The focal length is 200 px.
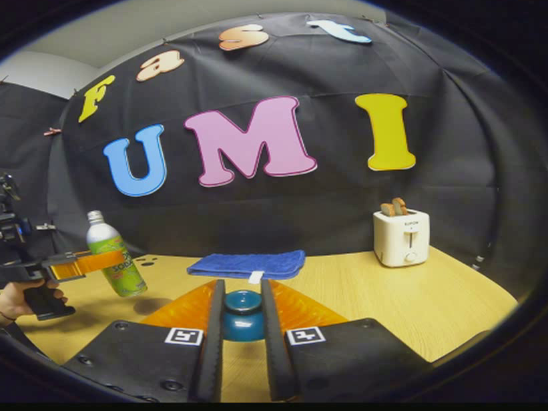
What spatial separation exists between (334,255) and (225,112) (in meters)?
0.559

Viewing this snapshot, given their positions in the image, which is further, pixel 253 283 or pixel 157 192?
pixel 157 192

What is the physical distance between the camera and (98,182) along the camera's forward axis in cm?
63.1

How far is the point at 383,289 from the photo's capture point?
312 millimetres

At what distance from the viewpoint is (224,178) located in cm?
56.5

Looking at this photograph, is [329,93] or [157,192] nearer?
[329,93]

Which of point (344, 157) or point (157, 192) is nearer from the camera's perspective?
point (344, 157)

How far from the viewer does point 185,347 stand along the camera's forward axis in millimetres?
49

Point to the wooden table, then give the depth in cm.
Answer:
(380,299), 28.4 cm

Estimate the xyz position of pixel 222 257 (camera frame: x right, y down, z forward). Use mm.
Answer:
(-164, 191, 625)

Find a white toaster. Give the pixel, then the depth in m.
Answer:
(401,237), 0.360 m

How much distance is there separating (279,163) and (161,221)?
470 millimetres

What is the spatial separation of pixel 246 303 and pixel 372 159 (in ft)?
1.611

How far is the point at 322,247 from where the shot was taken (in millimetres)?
579

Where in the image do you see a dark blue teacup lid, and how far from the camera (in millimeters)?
[242, 305], 108 millimeters

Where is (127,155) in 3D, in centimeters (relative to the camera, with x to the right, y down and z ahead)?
(-53.3, -22.7, 57.9)

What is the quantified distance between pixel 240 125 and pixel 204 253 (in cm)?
49.3

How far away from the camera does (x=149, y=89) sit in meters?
0.486

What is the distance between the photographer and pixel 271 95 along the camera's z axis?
0.461 metres

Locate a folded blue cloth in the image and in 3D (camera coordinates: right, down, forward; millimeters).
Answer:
[247, 264], at (-74, 193, 560)

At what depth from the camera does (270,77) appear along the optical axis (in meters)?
0.441
